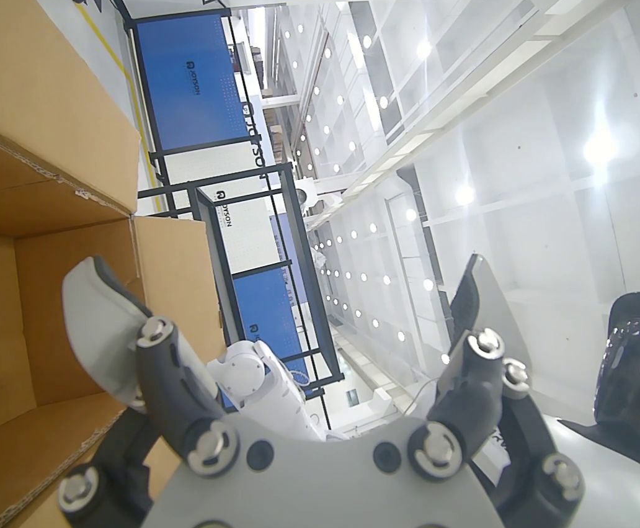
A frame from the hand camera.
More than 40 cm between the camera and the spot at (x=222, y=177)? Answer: Yes.
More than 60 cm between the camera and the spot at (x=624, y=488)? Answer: No.
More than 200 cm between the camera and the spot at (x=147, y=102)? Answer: Yes.
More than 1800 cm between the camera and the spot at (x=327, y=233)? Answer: No.
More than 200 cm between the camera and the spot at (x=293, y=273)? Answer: Yes.
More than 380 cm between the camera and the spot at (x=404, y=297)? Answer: Yes.
